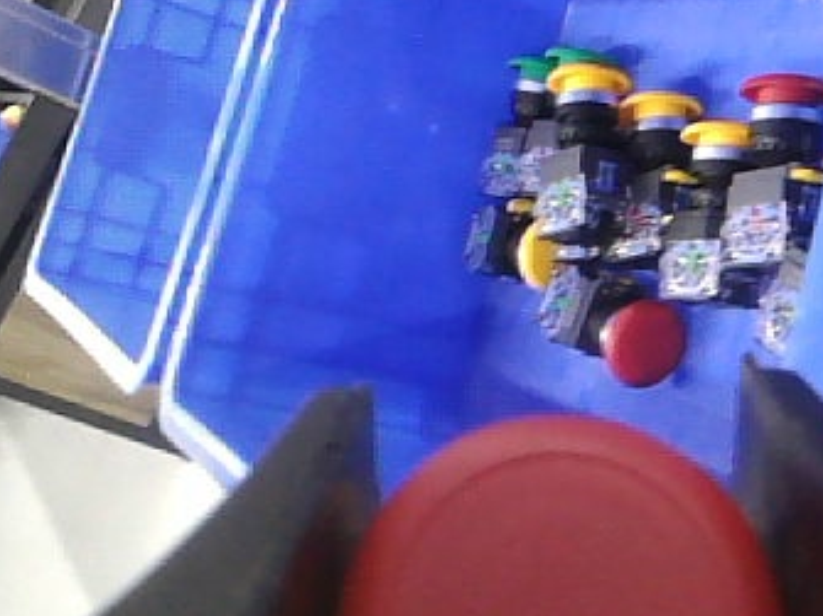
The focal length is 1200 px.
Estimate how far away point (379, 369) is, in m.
0.64
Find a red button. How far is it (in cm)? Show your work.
Position in the image: (558, 590)
Edges: (347, 586), (775, 586)
Size in pixels = 775 - 347 = 428 px
Physical size: about 3.3 cm
Distance from the camera = focal length * physical size / size in pixels = 1200 * 3.3 / 428 = 9.3 cm
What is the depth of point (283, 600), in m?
0.08
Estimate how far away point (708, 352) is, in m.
0.51
